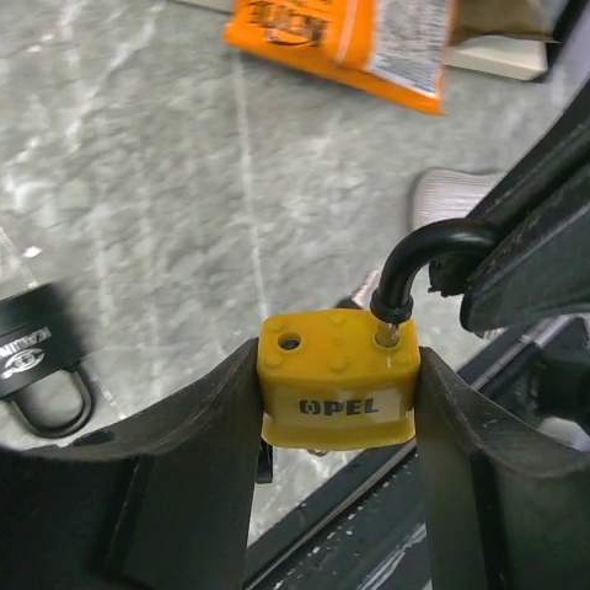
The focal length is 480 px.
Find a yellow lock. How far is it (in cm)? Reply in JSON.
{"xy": [337, 390], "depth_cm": 12.4}
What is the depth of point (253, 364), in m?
0.12
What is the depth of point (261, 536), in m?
0.37
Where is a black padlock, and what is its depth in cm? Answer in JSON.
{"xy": [26, 341], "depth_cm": 26.3}
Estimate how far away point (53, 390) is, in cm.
29.3
